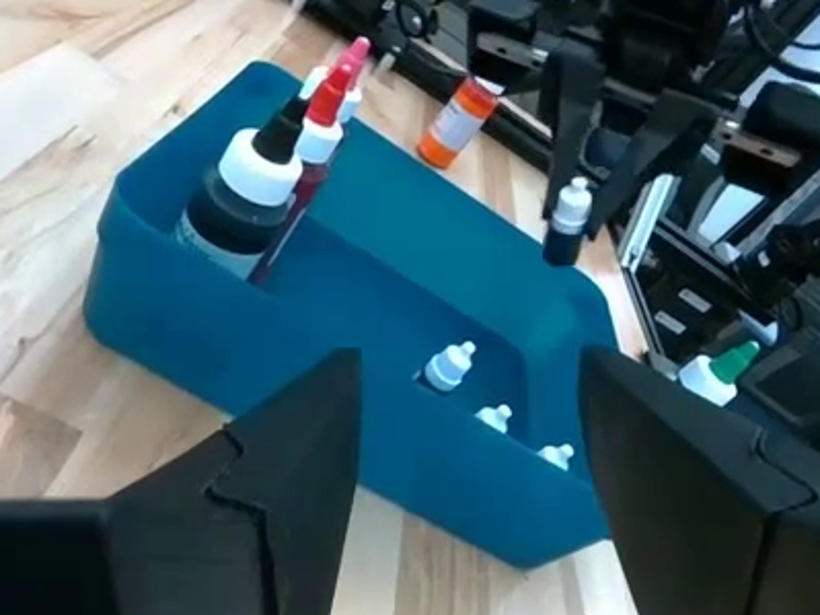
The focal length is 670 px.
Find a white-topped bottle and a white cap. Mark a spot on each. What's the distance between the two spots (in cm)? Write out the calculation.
White-topped bottle: pixel (444, 369), depth ≈ 32.0 cm
White cap: pixel (257, 177), depth ≈ 23.6 cm
Offset in the image plane ≈ 10.7 cm
Depth offset = 32.0 - 23.6 = 8.4 cm
Distance = √(offset in the image plane² + depth offset²) = √(10.7² + 8.4²) = 13.6 cm
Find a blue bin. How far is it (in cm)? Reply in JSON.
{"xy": [395, 295], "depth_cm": 41.2}
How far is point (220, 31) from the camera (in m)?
0.538
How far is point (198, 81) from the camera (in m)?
0.457
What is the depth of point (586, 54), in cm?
32.5
